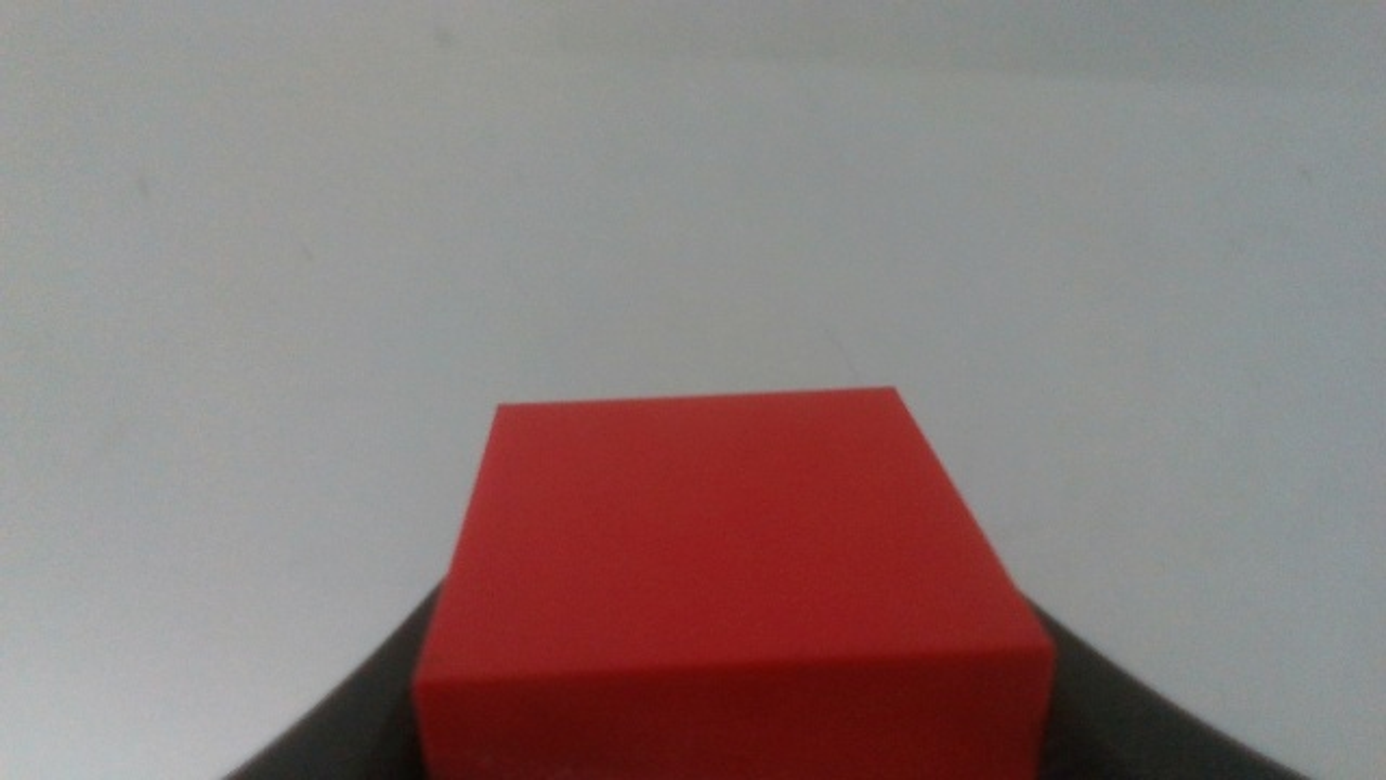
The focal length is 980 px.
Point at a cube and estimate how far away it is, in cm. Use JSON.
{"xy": [726, 575], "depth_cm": 8.7}
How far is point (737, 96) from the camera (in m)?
0.206
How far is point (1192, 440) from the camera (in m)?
0.226
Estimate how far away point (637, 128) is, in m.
0.208
